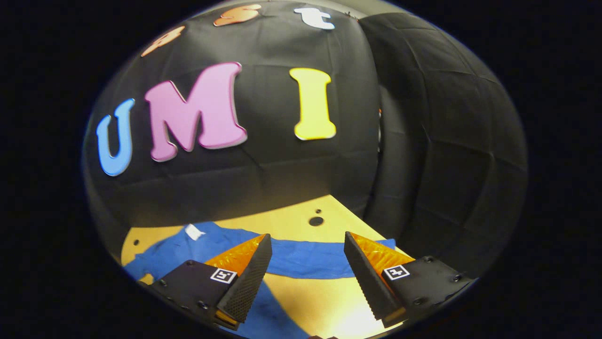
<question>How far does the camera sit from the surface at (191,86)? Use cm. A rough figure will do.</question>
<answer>31 cm</answer>
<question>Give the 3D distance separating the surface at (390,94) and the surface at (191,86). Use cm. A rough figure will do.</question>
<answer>88 cm</answer>
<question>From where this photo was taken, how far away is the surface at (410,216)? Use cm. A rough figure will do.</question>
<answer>67 cm</answer>
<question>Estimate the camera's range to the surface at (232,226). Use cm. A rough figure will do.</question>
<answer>48 cm</answer>
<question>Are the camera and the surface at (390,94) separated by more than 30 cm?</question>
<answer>yes</answer>
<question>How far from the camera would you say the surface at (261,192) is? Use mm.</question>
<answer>567 mm</answer>
